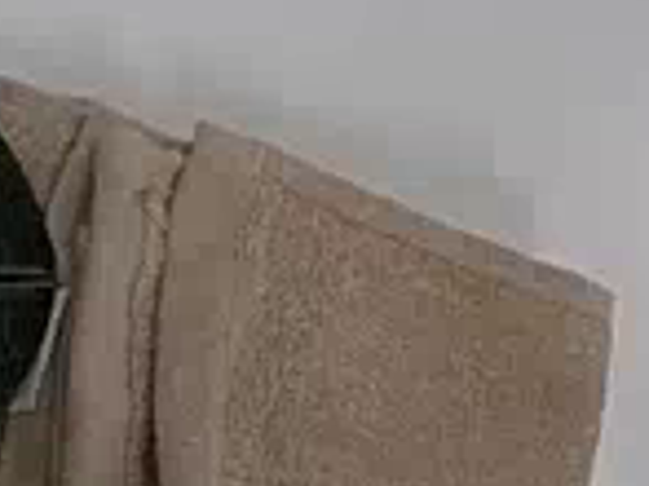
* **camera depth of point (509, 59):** 35 cm
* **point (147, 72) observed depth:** 25 cm
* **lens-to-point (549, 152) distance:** 36 cm
